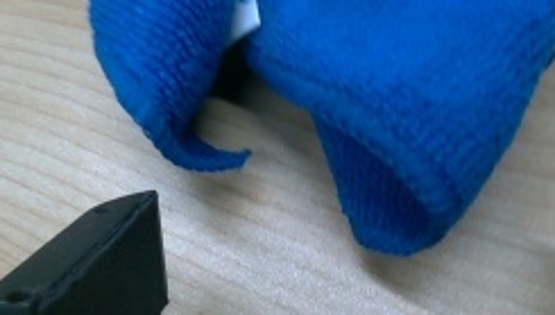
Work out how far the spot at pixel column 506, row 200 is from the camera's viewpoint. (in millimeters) roughly 111 mm
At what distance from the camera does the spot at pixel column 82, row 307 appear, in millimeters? roughly 68 mm
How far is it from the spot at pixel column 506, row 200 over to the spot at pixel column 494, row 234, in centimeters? roughly 0.9 cm
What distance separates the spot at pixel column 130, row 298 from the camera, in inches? roughly 3.1 in
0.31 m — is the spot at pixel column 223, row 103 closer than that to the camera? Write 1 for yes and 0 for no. 1
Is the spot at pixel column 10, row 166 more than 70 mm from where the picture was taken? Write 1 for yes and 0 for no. 1
